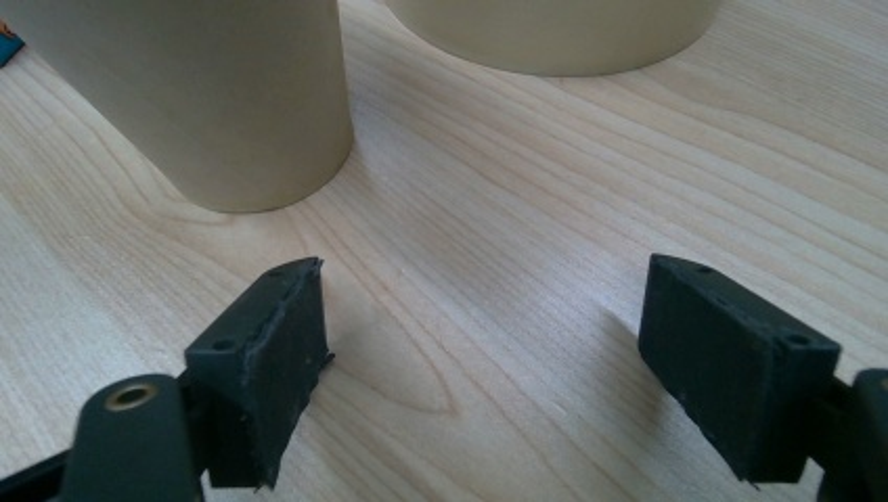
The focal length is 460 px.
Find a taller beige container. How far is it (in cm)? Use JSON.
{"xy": [543, 36], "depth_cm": 13.6}
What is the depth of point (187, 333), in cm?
10.5
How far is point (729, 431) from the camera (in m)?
0.07
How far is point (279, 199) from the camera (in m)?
0.12
